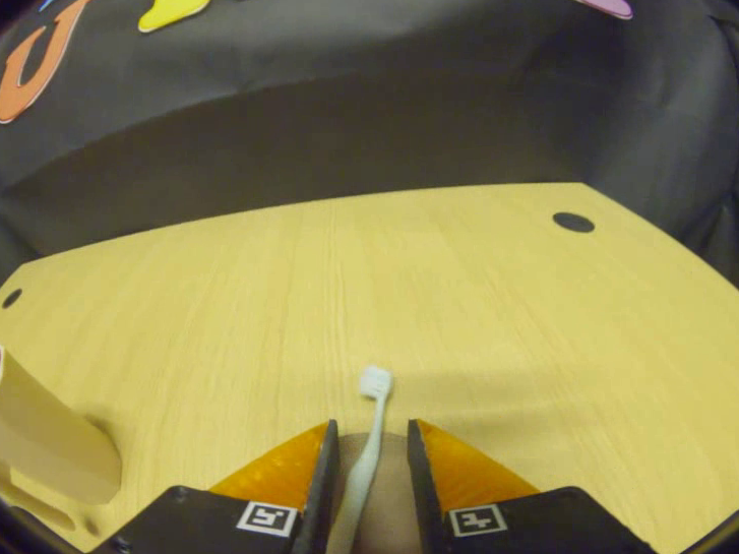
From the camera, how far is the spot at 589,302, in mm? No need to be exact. 218 mm.
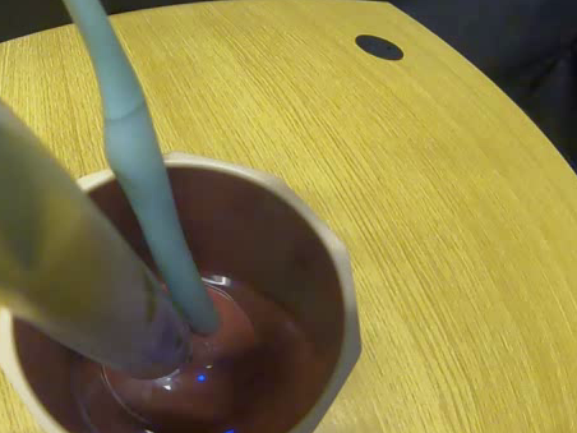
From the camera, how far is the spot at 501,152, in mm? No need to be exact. 412 mm.
